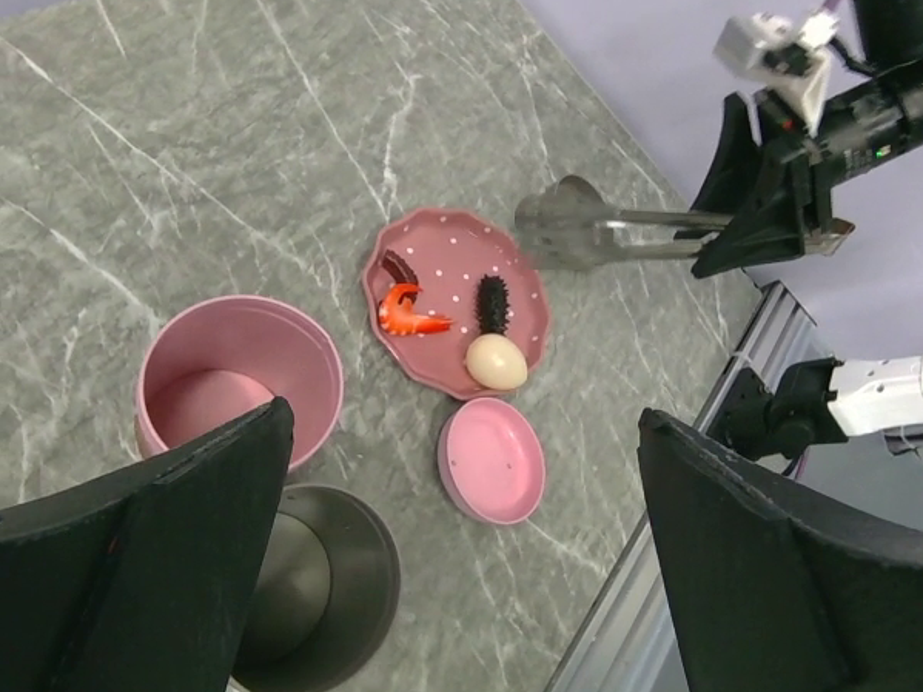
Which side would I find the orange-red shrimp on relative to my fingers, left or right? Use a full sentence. To grasp the orange-red shrimp, the jaws have to slide left.
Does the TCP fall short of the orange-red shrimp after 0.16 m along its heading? Yes
